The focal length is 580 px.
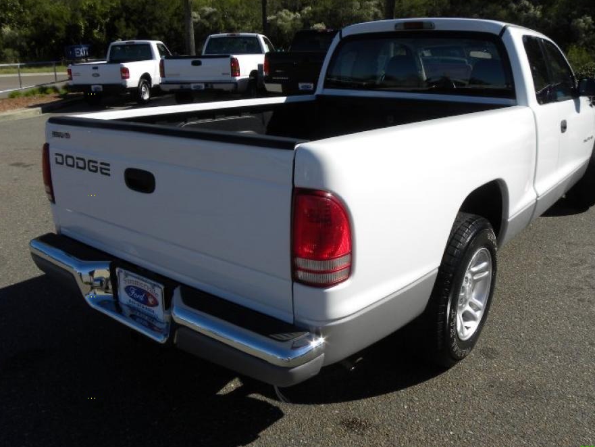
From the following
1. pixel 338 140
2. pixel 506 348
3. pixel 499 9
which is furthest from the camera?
pixel 499 9

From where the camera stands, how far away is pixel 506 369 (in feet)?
10.5

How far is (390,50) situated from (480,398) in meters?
2.70

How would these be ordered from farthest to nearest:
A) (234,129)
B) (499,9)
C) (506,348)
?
(499,9)
(234,129)
(506,348)

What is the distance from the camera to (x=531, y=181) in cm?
374

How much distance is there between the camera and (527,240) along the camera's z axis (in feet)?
17.0

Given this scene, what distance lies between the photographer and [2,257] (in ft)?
15.6

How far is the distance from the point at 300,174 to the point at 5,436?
187cm

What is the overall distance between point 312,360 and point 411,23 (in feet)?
9.53

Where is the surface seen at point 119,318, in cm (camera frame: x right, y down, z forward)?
(-85, 45, 276)

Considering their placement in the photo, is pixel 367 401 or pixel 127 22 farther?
pixel 127 22

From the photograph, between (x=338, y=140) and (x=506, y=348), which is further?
(x=506, y=348)

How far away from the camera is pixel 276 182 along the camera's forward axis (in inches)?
84.5

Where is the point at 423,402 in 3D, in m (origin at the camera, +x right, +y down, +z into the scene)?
(0.63, 0.90, 2.92)

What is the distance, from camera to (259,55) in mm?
15302

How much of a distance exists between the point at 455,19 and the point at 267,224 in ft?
8.68

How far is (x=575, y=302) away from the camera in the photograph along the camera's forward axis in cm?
400

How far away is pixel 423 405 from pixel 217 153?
64.2 inches

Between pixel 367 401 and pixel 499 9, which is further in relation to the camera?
pixel 499 9

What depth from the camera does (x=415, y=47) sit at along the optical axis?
430cm

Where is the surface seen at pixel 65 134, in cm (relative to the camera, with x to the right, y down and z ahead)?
(-121, -47, 302)

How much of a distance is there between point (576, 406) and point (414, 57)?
2655mm

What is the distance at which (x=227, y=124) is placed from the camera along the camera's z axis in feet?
13.4
